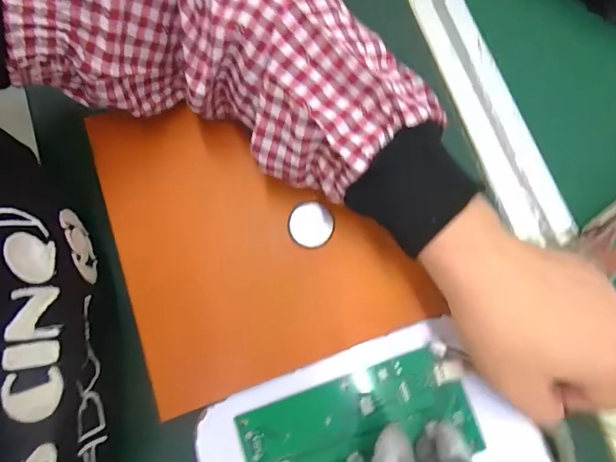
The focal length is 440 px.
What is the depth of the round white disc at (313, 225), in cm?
28.5
